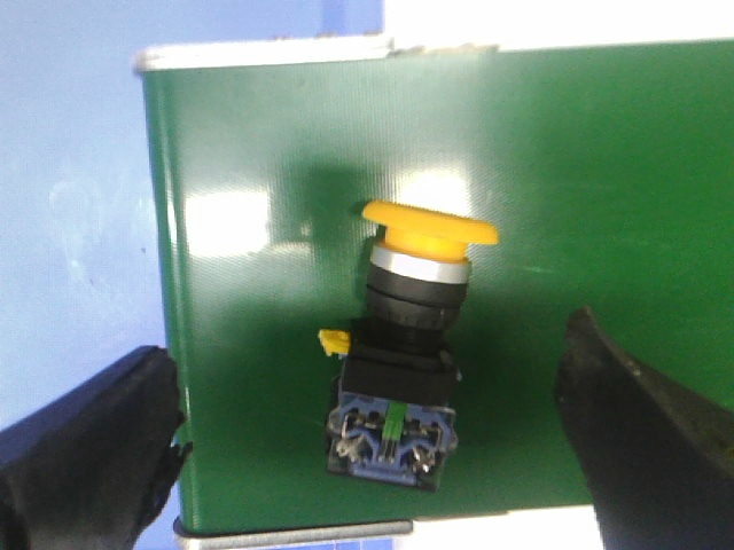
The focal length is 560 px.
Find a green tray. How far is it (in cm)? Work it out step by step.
Pixel: (594, 151)
Edges: (437, 51), (473, 513)
Span in pixels = √((473 − 437)² + (513 − 51)²) = 463 px
Real span ≈ 15.1 cm
Depth = focal length × real span ÷ span in pixels = 560 × 15.1 ÷ 463 = 18.3 cm
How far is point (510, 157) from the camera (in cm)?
18.0
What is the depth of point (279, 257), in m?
0.18
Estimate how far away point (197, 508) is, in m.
0.19
